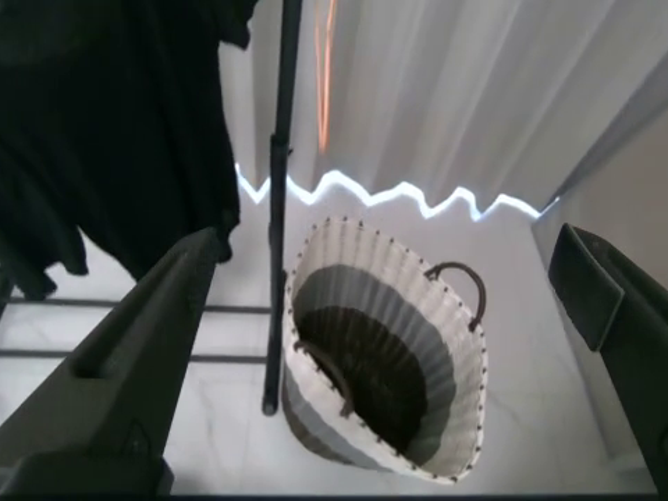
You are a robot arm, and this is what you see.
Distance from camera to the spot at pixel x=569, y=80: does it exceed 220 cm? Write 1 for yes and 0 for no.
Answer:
0
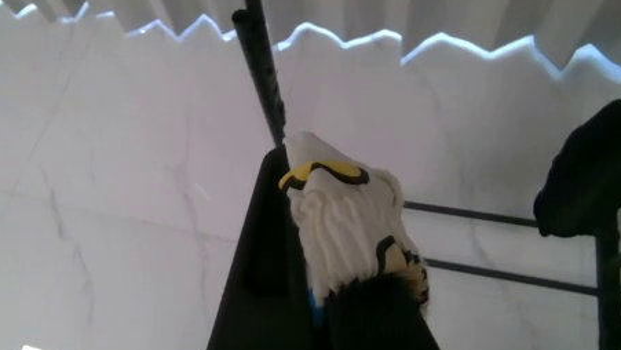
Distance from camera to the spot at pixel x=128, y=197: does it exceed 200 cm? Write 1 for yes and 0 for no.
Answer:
0
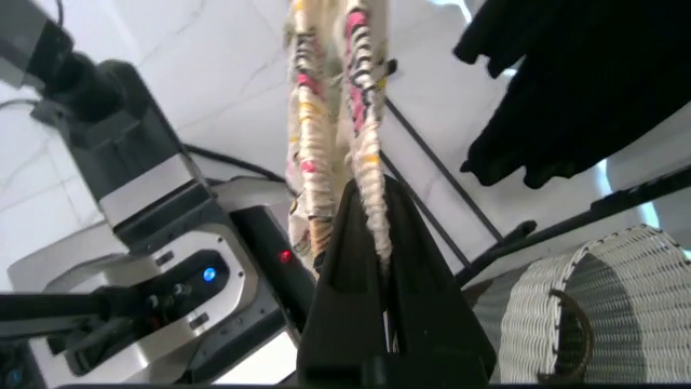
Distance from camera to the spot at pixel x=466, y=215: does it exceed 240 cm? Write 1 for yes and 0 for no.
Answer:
0
